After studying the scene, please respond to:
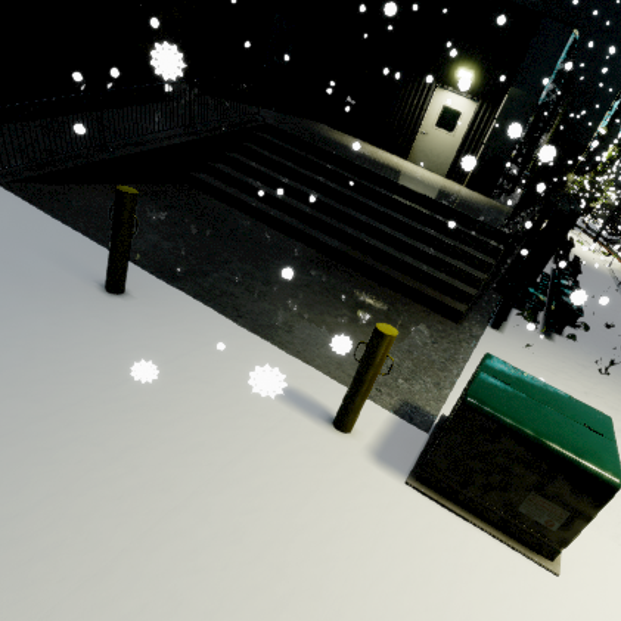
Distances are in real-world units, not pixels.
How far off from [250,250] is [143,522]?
598 cm

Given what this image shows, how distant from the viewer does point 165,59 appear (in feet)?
9.06

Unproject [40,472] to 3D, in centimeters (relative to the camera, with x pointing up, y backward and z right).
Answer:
(-109, -313, -178)

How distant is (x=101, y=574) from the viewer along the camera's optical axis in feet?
8.65

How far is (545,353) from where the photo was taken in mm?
9178

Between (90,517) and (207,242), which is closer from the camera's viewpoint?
(90,517)

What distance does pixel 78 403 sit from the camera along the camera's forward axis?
382 cm

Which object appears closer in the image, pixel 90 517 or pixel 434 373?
pixel 90 517

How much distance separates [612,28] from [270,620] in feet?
111

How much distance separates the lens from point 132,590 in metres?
2.59

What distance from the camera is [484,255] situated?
1004cm

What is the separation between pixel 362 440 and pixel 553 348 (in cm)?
692

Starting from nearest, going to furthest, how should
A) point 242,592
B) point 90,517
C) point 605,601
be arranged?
1. point 242,592
2. point 90,517
3. point 605,601

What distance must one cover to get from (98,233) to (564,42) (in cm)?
1441

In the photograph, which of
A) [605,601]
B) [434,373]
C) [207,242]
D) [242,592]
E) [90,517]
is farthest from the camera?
[207,242]

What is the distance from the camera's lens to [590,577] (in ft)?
12.2

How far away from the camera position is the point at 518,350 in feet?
28.9

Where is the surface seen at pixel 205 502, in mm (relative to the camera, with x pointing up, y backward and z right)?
(-1396, -3299, -750)

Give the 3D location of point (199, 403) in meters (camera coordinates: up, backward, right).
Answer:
(-0.87, -4.27, -0.99)

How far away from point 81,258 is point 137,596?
4485mm

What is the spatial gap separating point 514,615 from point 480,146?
15700mm

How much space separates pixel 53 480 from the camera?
311 cm

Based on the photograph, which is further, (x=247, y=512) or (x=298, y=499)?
(x=298, y=499)
